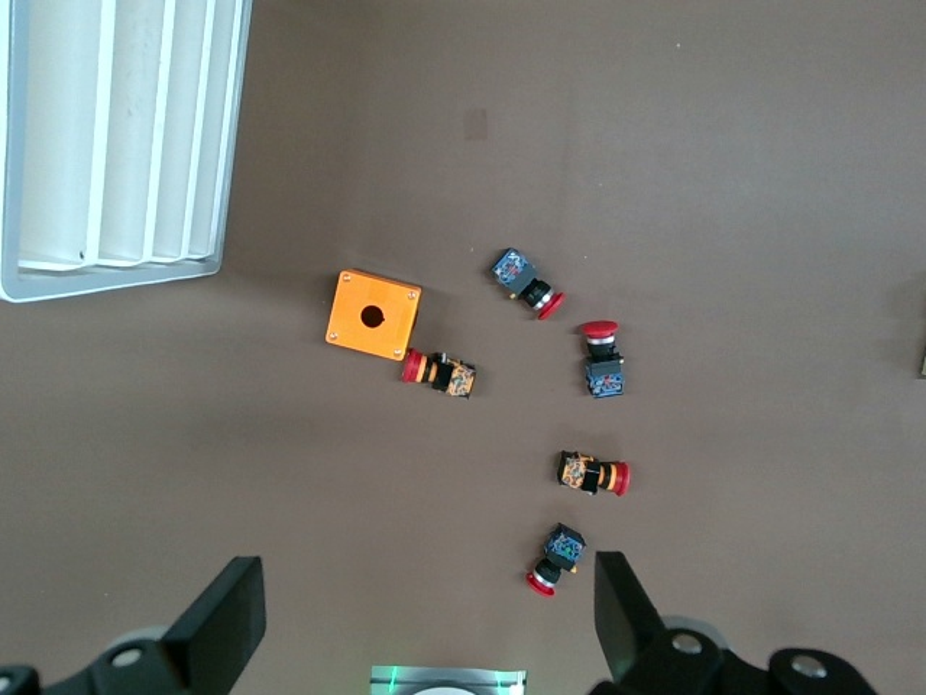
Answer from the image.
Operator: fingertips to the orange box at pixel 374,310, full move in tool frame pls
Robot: 8.1 centimetres to the left, then 7.0 centimetres up, then 39.1 centimetres forward.
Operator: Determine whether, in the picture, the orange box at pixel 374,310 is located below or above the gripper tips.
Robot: Above.
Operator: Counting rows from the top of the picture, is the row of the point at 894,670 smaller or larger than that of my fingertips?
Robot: Larger.
